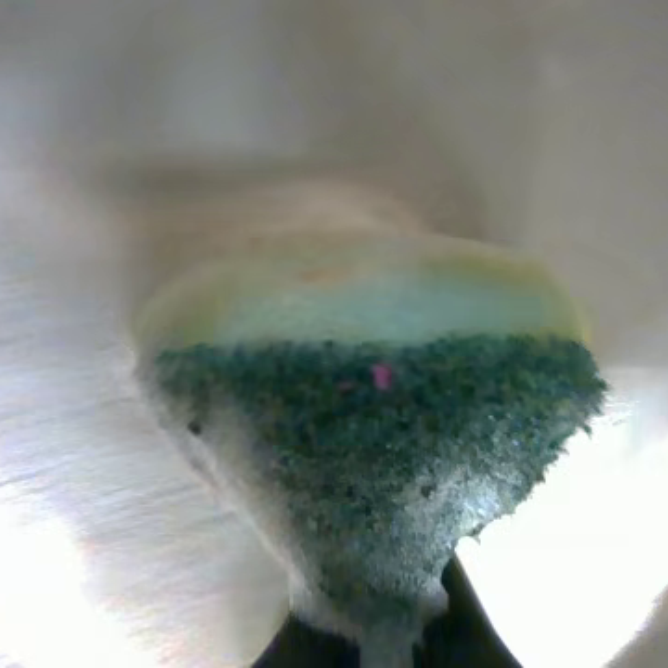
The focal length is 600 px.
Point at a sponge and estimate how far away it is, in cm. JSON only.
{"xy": [368, 368], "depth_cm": 6.7}
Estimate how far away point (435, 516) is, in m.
0.07
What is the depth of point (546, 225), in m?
0.09
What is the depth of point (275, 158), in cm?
6.9
